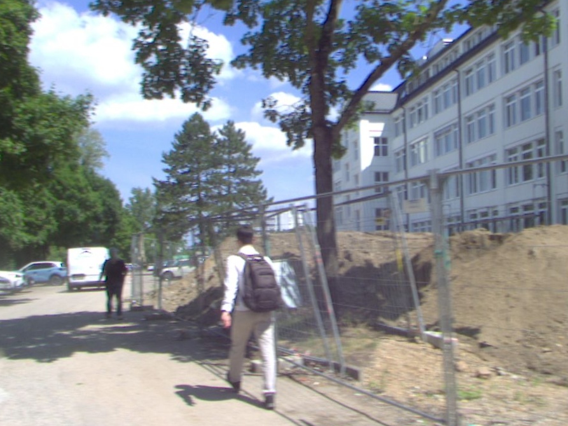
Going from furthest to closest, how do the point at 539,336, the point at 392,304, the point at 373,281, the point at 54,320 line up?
the point at 54,320 > the point at 373,281 > the point at 392,304 > the point at 539,336

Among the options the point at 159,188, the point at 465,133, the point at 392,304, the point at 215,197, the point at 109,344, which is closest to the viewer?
the point at 109,344

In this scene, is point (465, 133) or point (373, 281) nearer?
point (373, 281)

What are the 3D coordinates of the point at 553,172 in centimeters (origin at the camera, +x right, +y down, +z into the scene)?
(1779, -256, 4086)

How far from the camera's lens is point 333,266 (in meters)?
9.51

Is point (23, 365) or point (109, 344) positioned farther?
point (109, 344)

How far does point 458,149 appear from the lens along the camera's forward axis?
5531 cm

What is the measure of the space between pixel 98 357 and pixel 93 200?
5015 centimetres

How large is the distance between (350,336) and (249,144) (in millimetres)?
63525

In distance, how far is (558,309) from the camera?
9631 millimetres

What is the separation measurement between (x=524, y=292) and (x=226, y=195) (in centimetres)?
6007

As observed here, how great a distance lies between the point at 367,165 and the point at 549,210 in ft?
104

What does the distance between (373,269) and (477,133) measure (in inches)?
1643

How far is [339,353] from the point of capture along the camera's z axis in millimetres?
7263

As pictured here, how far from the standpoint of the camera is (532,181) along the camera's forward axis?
43475 millimetres

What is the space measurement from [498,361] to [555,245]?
378 cm

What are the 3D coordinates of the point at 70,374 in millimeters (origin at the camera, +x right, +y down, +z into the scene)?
(-2653, 1938, 7732)

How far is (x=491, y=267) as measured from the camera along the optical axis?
11250 millimetres

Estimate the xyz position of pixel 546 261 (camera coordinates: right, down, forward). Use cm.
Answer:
(455, 81, 1062)

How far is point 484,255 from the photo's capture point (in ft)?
42.4

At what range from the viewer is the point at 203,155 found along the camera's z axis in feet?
235

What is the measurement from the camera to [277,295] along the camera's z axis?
591cm
